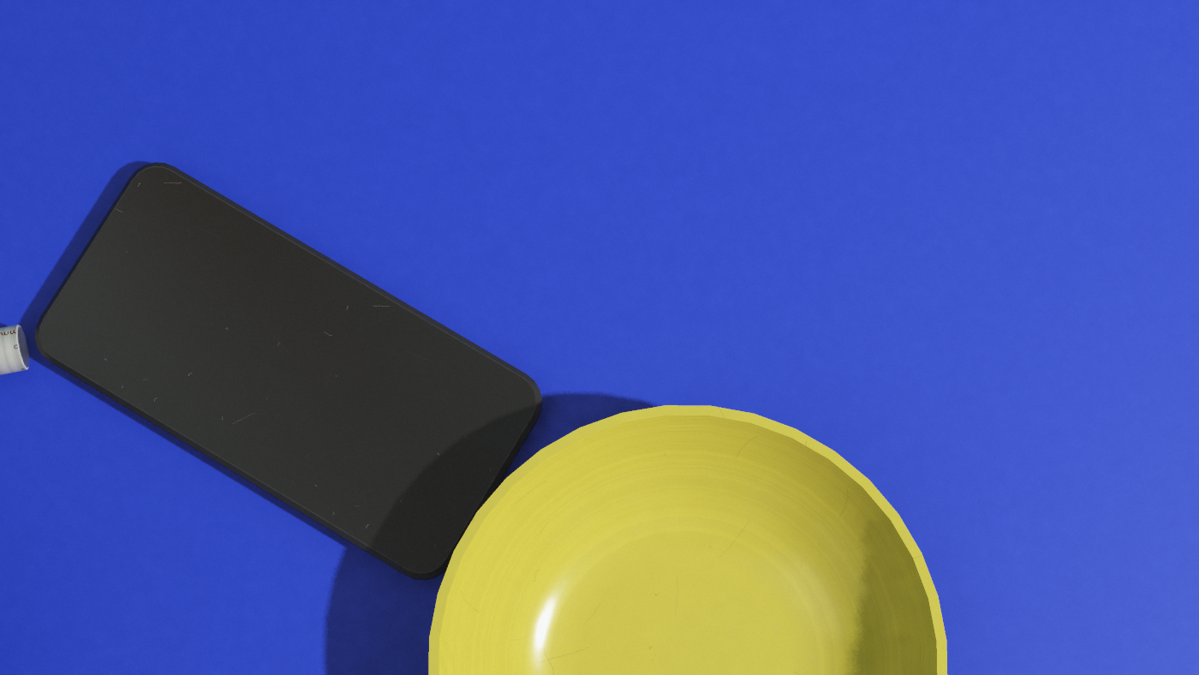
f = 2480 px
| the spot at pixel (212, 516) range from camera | 30.2in. |
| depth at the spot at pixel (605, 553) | 30.0in. |
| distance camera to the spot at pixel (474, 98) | 31.1in. |
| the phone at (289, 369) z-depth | 30.2in. |
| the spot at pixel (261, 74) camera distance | 31.2in. |
